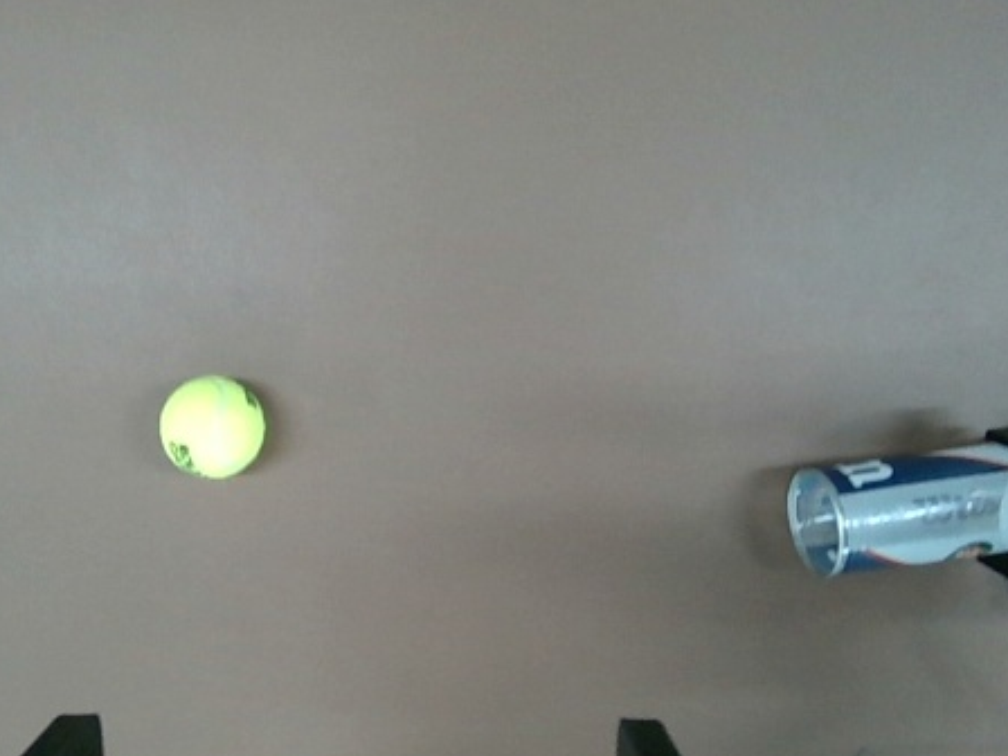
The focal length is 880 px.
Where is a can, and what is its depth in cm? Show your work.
Position in the image: (955, 502)
Endpoints: (910, 456), (924, 563)
Apparent span = sqrt((924 - 910)^2 + (563 - 456)^2) = 108 px
Physical span ≈ 7.0 cm
Depth = focal length * physical span / apparent span = 880 * 7.0 / 108 = 57.0 cm
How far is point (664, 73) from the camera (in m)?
0.589
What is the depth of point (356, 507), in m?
0.626
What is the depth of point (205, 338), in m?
0.608
